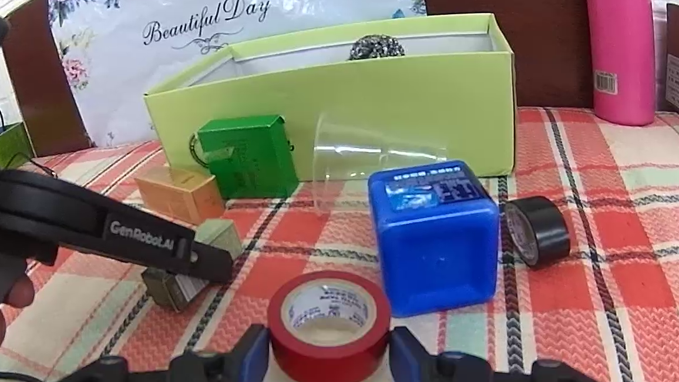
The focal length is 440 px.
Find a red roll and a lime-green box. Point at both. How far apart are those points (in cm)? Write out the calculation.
Red roll: at (327, 321), depth ≈ 15.6 cm
Lime-green box: at (451, 87), depth ≈ 25.3 cm
Difference across the image ≈ 14.3 cm
Depth difference = 25.3 - 15.6 = 9.7 cm
Straight-line distance = √(difference across the image² + depth difference²) = √(14.3² + 9.7²) = 17.3 cm
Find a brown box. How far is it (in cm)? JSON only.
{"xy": [187, 196], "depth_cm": 29.5}
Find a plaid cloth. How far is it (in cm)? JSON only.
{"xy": [670, 302], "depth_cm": 16.7}
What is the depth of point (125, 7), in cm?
44.1
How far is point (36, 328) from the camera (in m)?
0.24
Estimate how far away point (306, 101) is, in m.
0.29
